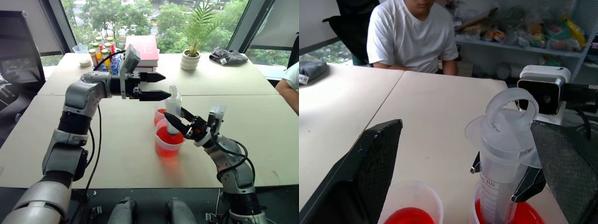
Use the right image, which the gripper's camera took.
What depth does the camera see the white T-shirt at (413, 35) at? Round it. About 36 inches from the camera.
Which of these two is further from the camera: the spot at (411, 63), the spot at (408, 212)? The spot at (411, 63), it's more distant.
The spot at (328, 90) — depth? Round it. The depth is 21 inches.
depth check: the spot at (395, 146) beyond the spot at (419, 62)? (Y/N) N
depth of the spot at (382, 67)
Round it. About 36 inches.
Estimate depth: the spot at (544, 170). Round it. The depth is 3 inches.
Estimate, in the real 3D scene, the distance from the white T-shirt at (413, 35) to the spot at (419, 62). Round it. I'd say 6 inches.
